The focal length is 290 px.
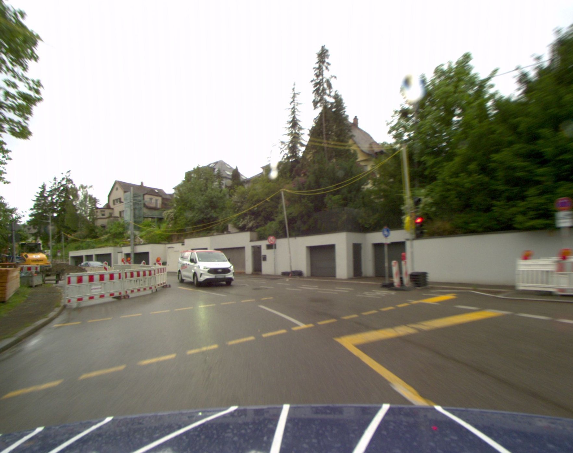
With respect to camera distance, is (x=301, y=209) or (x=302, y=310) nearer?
(x=302, y=310)

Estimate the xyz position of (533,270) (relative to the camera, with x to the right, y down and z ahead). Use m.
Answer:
(7.38, 1.35, 8.70)

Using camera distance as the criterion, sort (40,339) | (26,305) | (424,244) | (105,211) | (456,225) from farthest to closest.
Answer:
(105,211) > (424,244) > (456,225) > (26,305) > (40,339)

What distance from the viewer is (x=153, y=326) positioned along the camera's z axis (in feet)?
23.3

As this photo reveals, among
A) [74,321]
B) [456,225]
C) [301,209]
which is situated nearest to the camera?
[74,321]

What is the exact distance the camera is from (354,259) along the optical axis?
58.3ft

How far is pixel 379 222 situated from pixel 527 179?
28.0ft

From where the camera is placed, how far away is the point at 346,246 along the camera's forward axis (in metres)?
17.3

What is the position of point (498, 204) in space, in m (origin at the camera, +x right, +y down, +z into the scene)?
(8.32, -0.82, 11.72)

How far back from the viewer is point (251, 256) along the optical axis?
24.2m

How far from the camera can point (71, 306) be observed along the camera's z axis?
30.5ft

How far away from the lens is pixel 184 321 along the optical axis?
7.43 m

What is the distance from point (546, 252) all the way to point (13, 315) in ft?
56.4

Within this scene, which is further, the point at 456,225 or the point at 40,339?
the point at 456,225

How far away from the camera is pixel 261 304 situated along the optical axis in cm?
965

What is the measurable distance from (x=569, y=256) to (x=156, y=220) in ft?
200

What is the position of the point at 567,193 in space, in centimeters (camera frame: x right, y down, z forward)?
(875, -100, 933)

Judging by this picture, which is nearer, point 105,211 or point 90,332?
point 90,332

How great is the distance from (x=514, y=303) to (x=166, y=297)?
12.0 meters

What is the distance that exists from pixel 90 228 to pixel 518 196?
63531 mm

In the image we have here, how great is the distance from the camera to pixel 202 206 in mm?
39093

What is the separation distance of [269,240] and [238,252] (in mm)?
4934

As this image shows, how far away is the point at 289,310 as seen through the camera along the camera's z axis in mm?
8421
